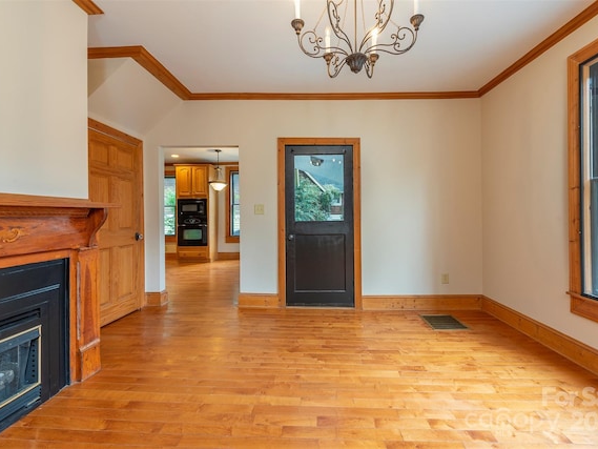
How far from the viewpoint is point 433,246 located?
3.38 meters

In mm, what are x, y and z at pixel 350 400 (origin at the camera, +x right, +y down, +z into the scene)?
(315, 1055, 1726)

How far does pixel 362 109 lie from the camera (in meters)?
3.41

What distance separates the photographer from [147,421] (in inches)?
63.5

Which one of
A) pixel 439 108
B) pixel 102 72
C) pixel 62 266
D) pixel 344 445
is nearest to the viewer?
pixel 344 445

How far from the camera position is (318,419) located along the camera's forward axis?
5.18 ft

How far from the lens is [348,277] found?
3.47 meters

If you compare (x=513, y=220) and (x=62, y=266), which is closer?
(x=62, y=266)

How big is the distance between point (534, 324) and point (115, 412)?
10.6 ft

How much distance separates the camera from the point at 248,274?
3.54 m

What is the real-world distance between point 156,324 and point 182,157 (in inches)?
196

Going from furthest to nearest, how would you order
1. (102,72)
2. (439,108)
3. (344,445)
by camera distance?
(439,108) → (102,72) → (344,445)

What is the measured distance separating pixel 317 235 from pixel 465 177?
188cm

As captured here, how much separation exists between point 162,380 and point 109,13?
2.59 m

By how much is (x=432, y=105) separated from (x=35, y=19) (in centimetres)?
349

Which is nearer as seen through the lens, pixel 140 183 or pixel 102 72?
pixel 102 72

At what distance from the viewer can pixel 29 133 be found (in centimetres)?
170

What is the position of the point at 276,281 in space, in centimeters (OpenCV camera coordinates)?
(-26, 69, 353)

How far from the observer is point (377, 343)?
251 cm

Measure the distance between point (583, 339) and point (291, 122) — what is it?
333 centimetres

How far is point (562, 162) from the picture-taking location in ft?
7.16

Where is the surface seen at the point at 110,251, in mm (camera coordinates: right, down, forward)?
(-1966, 287, 3162)

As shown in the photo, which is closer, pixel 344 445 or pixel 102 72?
pixel 344 445
